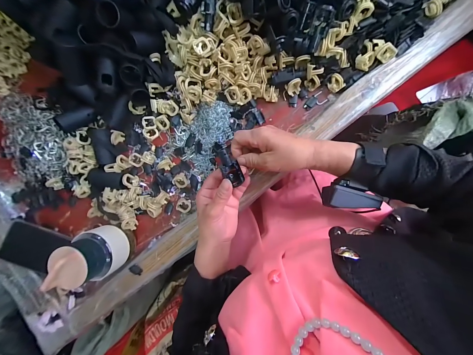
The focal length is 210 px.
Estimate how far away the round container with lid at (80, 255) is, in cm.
31.8
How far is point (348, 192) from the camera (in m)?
0.26
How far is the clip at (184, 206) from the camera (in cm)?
36.6
